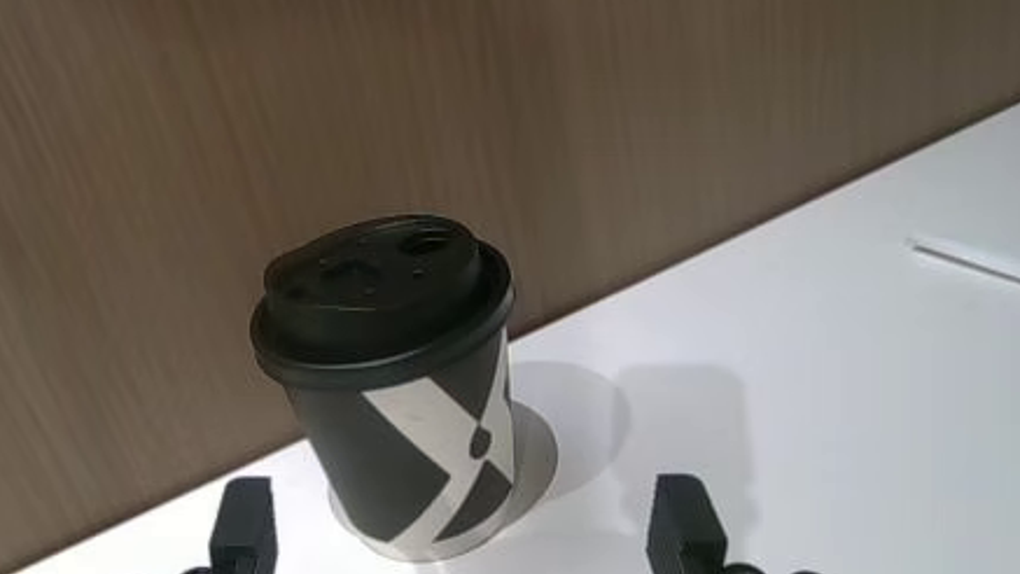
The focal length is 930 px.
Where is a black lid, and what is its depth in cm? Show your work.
Pixel: (376, 302)
Endpoints: (253, 334), (507, 271)
Span in pixels = √((507 - 253)² + (334 - 271)²) = 262 px
True span ≈ 8.3 cm
Distance from the camera = focal length · true span / span in pixels = 930 · 8.3 / 262 = 29.5 cm
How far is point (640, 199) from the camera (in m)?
0.439
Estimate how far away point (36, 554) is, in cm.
37.4
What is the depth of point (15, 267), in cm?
32.8
